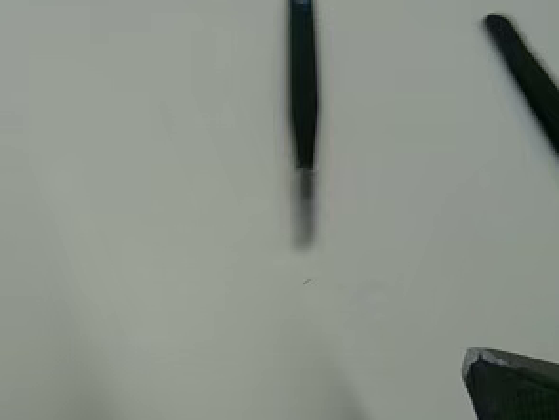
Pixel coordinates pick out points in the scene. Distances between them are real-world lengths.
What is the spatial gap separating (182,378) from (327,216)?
0.05 metres

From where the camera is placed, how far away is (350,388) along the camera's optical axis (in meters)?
0.14

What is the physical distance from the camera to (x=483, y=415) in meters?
0.10

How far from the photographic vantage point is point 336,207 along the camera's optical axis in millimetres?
172

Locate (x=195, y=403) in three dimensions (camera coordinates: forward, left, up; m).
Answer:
(0.130, 0.015, -0.034)

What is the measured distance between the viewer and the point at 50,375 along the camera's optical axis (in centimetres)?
12.9

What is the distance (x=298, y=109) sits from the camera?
19.4 cm

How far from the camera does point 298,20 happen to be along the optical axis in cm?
22.4

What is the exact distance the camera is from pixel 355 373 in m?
0.14

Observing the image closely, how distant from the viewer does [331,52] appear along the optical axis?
0.22 metres

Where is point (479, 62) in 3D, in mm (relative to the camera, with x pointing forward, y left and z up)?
(222, -53, 40)

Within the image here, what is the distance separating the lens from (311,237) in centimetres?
16.4

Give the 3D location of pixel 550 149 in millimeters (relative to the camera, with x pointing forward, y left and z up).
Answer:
(200, -65, 14)
